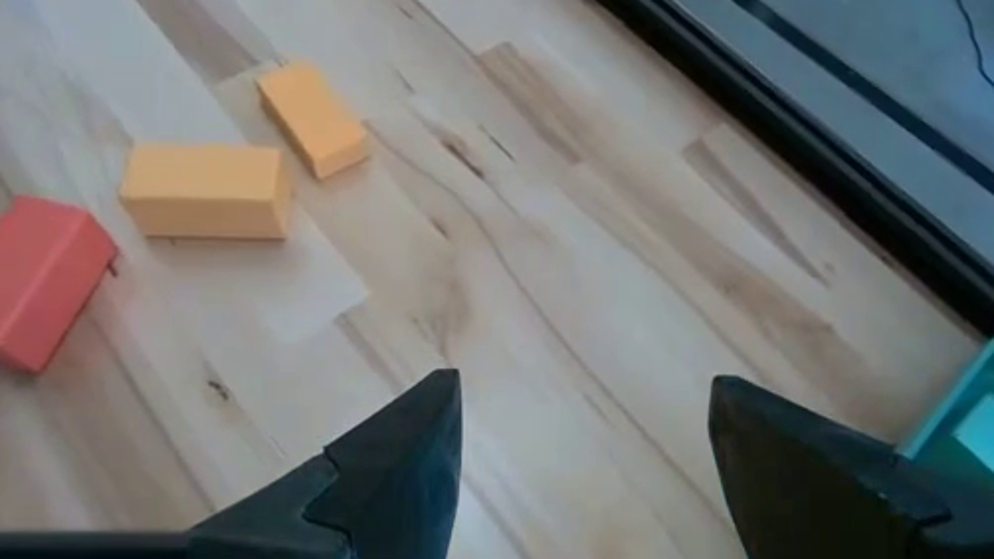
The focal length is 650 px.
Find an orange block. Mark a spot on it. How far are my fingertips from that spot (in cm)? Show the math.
Where the fingertips would meet: pixel (595, 399), depth ≈ 10.9 cm
Orange block: pixel (309, 110), depth ≈ 31.0 cm
Ahead = object depth - fingertip depth = 31.0 - 10.9 = 20.1 cm
Right of the fingertips ≈ -11.9 cm
Down from the fingertips ≈ -10.6 cm
Distance = sqrt(ahead^2 + right^2 + down^2) = sqrt(20.1^2 + (-11.9)^2 + (-10.6)^2) = 25.7 cm
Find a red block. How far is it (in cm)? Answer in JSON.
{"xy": [4, 308], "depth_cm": 22.9}
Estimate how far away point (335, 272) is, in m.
0.287
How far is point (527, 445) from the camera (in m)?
0.262
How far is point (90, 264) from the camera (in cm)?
25.8
